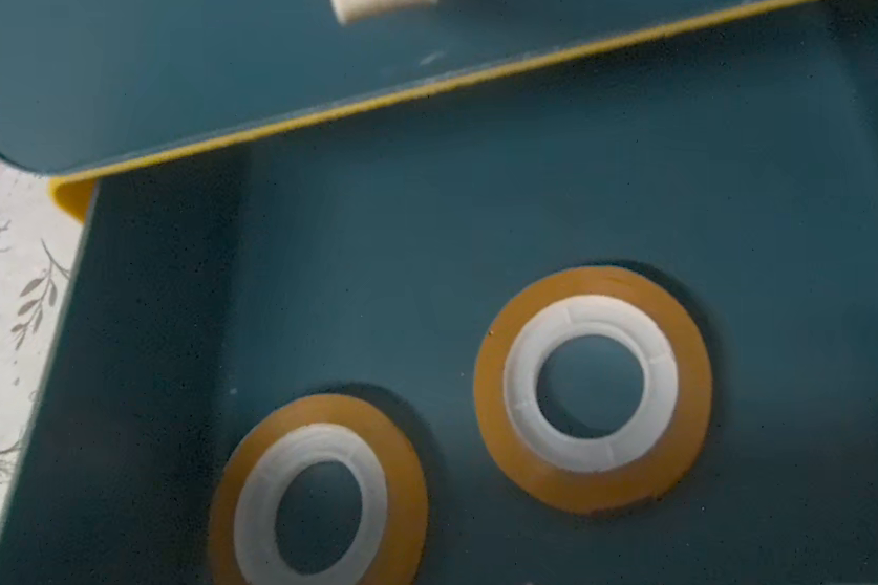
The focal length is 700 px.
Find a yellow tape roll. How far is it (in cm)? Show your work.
Position in the image: (580, 474)
Endpoints: (564, 272), (622, 506)
Size in the image = √((622 - 564)² + (506 - 272)²) = 241 px
Real size ≈ 5.4 cm
Depth = focal length · real size / size in the image = 700 · 5.4 / 241 = 15.7 cm
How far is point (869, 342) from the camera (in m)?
0.159
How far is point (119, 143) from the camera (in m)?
0.138
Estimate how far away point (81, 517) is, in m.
0.146
